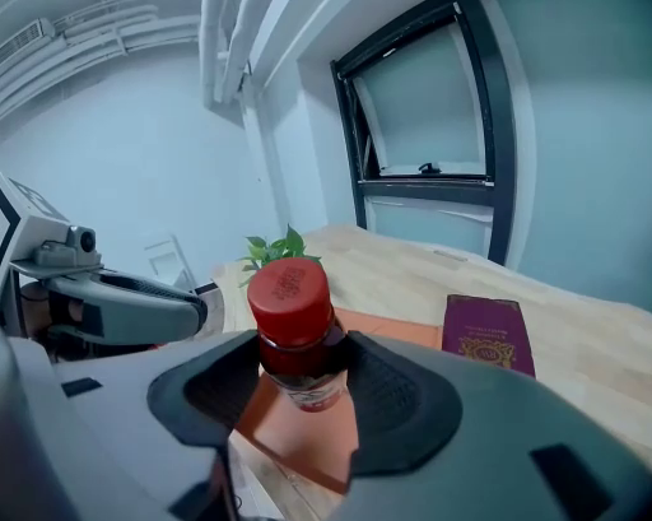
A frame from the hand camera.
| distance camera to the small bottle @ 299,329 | 7.1 cm |
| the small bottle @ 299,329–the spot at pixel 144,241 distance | 233.1 cm |
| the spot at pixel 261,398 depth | 27.6 cm |
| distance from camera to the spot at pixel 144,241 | 148.0 cm |
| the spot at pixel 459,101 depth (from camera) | 65.7 cm |
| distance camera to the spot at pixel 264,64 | 99.6 cm |
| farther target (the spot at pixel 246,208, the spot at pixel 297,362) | the spot at pixel 246,208 |
